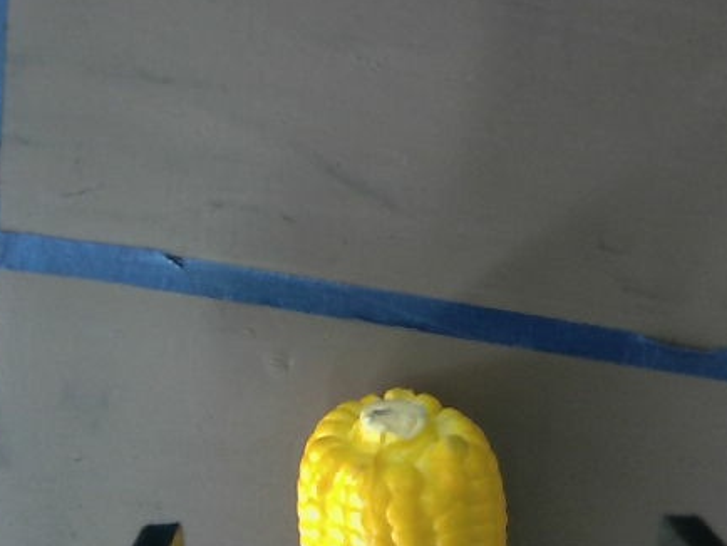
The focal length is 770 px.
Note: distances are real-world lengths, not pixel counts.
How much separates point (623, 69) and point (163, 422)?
0.499 ft

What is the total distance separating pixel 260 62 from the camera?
188mm

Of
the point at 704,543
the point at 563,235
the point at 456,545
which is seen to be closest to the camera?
the point at 704,543

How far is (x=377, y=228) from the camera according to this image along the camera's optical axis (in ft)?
0.656

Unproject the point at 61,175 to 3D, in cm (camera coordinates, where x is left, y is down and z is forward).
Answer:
(7.6, -2.5, 19.5)

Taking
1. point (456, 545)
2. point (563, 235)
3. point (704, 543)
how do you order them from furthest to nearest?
point (563, 235) > point (456, 545) > point (704, 543)

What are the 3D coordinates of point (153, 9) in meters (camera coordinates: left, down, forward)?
(0.050, -0.063, 0.184)

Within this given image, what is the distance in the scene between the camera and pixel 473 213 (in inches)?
7.84

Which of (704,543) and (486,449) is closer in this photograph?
(704,543)

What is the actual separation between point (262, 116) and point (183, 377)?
0.074 m

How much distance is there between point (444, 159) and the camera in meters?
0.195

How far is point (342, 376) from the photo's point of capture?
0.211 metres

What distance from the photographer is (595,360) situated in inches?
8.31

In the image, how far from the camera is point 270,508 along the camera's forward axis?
8.75 inches

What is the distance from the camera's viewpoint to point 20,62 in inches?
7.36

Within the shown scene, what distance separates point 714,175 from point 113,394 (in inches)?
6.63

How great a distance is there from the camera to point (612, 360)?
21.1cm

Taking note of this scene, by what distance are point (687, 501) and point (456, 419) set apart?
82 millimetres

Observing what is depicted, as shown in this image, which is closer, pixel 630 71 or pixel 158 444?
pixel 630 71

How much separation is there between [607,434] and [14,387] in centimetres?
16.3

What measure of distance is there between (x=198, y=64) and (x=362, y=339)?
0.082 m

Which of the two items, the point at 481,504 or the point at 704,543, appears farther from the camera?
the point at 481,504

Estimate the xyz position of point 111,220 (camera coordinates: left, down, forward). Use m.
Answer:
(0.065, -0.014, 0.198)
